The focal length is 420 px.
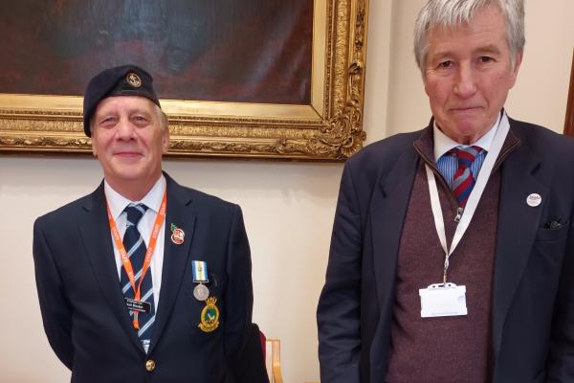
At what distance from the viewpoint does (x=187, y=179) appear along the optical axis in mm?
2281

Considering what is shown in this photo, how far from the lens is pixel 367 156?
1.22 metres

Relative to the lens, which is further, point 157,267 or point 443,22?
point 157,267

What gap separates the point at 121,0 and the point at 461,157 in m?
1.81

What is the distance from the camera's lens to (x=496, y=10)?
0.95m

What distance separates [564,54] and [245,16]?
1.43 meters

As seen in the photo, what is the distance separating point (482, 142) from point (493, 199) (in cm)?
15

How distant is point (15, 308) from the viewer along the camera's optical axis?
2.29 meters

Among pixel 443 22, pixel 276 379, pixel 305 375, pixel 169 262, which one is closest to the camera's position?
pixel 443 22

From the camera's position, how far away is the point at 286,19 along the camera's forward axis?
2.14 m

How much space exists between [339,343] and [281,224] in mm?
1204

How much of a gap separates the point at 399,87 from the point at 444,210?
53.5 inches

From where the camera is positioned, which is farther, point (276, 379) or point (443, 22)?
point (276, 379)

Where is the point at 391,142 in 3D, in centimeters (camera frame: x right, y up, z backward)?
(31, 15, -124)

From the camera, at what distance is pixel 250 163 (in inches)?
89.9

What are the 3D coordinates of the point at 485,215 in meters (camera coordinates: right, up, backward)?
(0.49, -0.06, -1.04)

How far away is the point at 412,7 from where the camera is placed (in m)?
2.13

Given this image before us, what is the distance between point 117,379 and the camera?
1272 millimetres

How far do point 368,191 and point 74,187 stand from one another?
1721 millimetres

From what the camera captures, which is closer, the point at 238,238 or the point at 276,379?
the point at 238,238

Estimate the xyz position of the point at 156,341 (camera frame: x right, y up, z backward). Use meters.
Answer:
(-0.39, -0.45, -1.26)

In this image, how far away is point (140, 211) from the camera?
1.35m

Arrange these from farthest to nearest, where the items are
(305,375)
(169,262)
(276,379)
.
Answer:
(305,375) > (276,379) > (169,262)
